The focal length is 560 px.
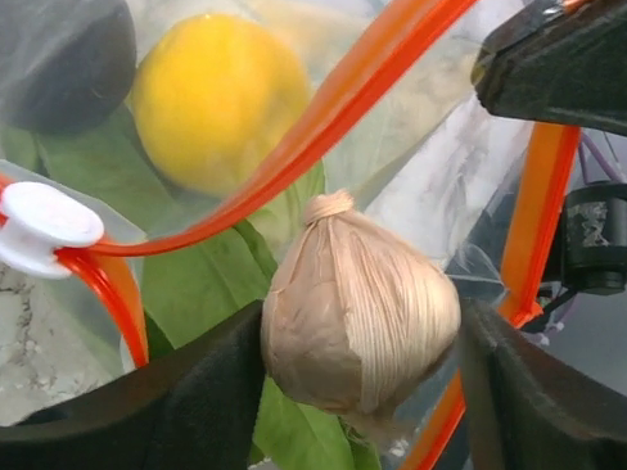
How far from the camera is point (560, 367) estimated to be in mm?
91

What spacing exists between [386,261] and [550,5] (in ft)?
0.21

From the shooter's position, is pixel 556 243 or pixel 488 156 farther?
pixel 488 156

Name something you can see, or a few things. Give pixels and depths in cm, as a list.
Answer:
- beige garlic bulb (355, 312): 11.9 cm
- yellow fruit (220, 100): 21.1 cm

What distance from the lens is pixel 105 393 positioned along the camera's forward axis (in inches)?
3.59

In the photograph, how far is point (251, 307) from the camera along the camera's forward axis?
0.449 ft

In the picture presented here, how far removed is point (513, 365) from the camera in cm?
9.2

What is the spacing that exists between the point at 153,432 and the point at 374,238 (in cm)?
6.7

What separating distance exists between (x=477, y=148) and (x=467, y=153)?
0.060 feet

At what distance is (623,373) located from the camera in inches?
25.82

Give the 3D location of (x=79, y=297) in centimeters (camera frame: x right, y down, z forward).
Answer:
(-11.7, 3.2, 29.8)

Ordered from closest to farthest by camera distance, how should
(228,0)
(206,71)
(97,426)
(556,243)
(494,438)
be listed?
(97,426) < (494,438) < (206,71) < (228,0) < (556,243)

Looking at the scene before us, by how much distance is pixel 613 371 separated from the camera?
0.64m

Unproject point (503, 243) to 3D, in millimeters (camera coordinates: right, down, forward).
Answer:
(182, 8, 516)

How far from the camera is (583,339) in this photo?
0.60m

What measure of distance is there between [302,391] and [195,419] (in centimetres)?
3.7

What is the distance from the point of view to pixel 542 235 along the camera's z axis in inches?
6.37

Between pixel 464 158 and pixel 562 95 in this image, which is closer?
pixel 562 95
